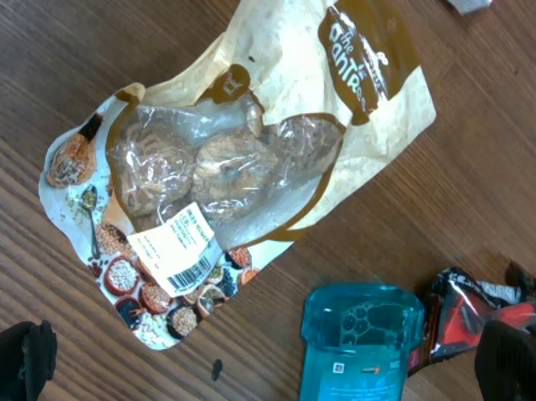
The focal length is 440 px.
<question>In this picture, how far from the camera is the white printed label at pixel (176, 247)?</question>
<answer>~21.7 centimeters</answer>
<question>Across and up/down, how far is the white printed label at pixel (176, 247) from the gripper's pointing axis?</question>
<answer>4.3 centimeters left; 4.8 centimeters down</answer>
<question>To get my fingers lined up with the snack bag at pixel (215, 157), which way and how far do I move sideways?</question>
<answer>2.3 centimeters left</answer>
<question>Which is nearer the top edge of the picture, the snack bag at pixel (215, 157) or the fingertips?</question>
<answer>the snack bag at pixel (215, 157)</answer>
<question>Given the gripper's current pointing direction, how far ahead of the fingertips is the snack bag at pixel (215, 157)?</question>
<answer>~12.6 centimeters</answer>
